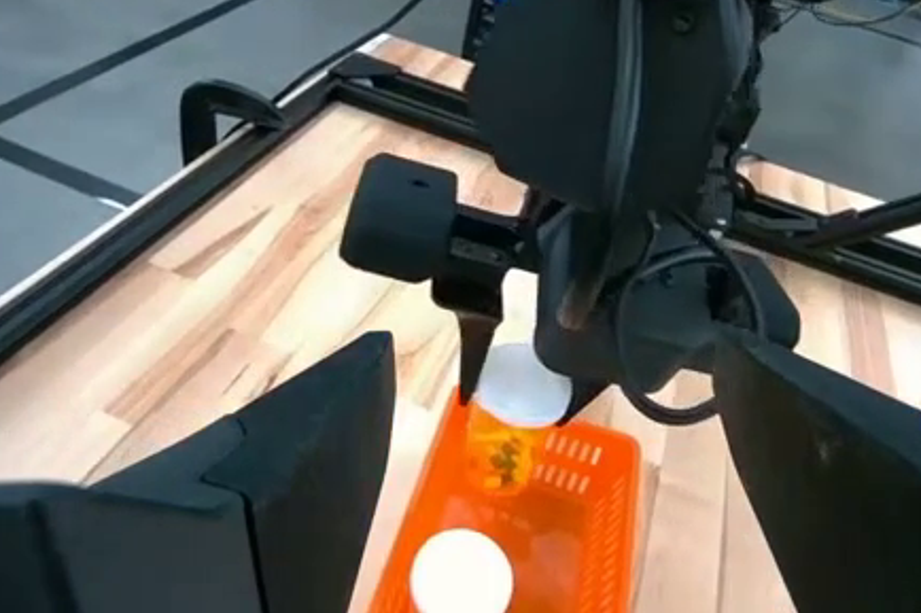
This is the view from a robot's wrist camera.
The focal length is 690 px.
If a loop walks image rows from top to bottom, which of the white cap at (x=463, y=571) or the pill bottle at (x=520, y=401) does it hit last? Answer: the white cap
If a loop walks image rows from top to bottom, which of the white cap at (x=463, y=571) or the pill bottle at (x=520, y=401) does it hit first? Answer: the pill bottle
